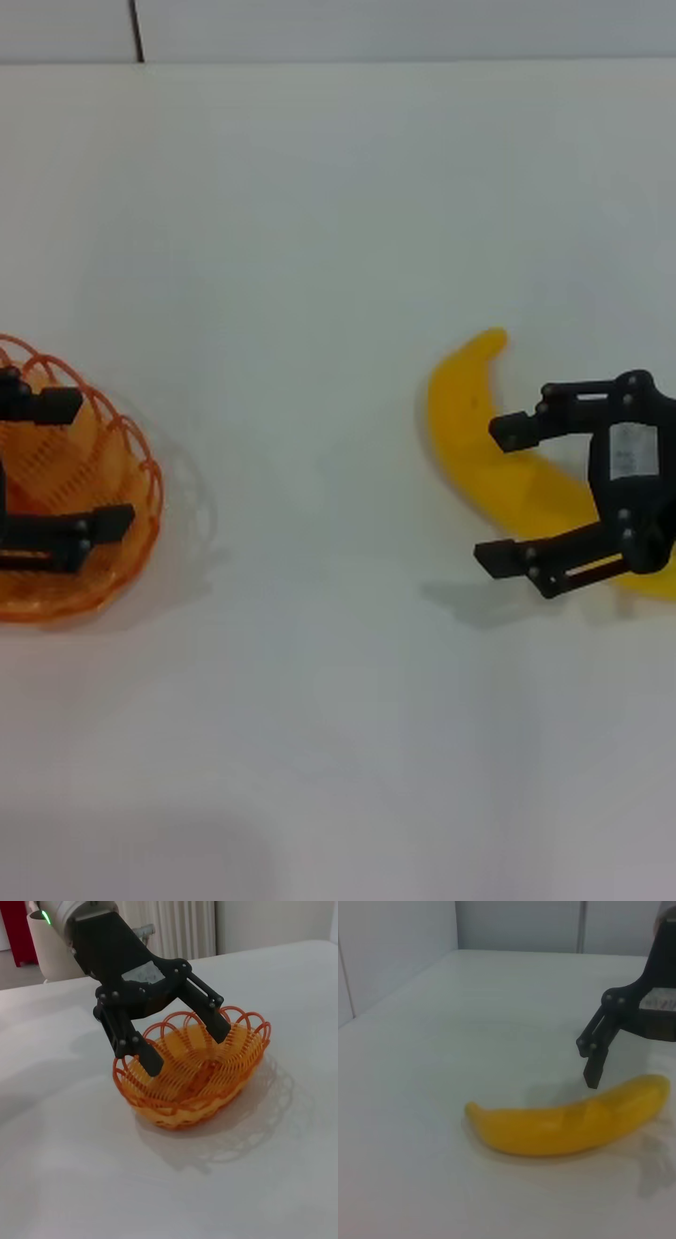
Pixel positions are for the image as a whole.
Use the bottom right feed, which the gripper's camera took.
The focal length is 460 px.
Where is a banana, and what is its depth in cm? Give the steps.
Position in the image: (559, 1129)
Endpoints: (479, 1134), (664, 1105)
Apparent size = √((664 − 479)² + (1134 − 1105)²) = 187 px
Real size ≈ 15.9 cm
Distance = focal length × real size / apparent size = 460 × 15.9 / 187 = 39.1 cm
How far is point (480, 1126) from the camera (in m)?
0.39
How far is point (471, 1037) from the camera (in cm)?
56.7
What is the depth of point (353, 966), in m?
0.61
